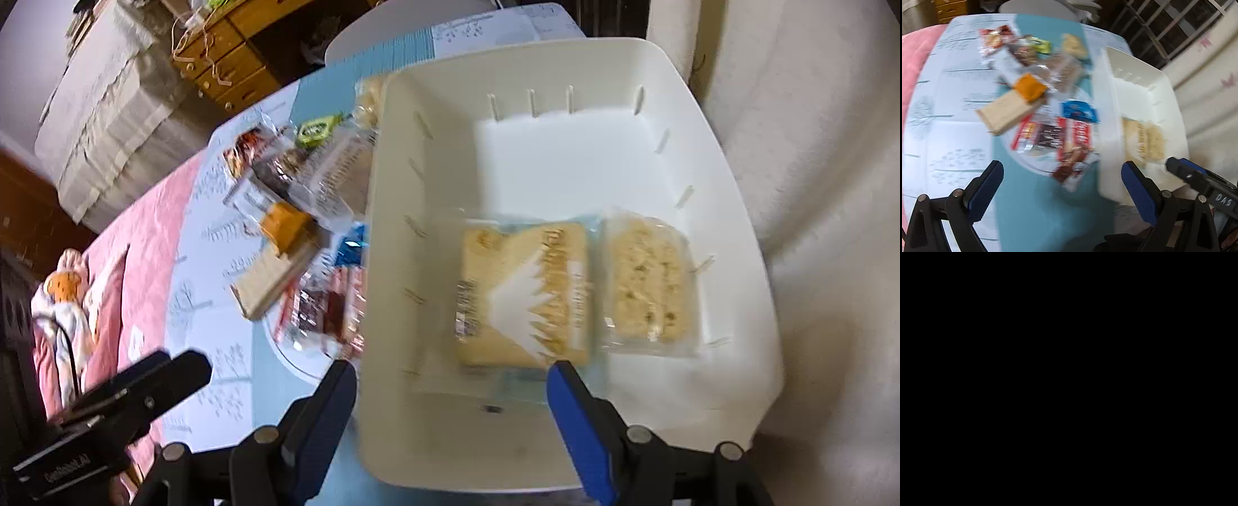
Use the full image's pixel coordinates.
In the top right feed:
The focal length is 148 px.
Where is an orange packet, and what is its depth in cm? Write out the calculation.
Position in the image: (1029, 86)
Endpoints: (1021, 97), (1038, 80)
Apparent size = sqrt((1038 - 1021)^2 + (97 - 80)^2) = 24 px
Actual size: about 4.3 cm
Distance = focal length * actual size / apparent size = 148 * 4.3 / 24 = 26.5 cm
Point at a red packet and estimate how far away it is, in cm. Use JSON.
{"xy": [1076, 143], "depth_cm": 26.5}
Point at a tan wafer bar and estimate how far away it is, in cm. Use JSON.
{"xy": [1007, 112], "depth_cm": 24.6}
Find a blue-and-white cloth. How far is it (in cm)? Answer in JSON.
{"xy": [954, 126], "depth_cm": 22.2}
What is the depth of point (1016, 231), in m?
0.192
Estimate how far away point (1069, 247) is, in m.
0.203
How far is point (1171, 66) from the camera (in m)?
0.327
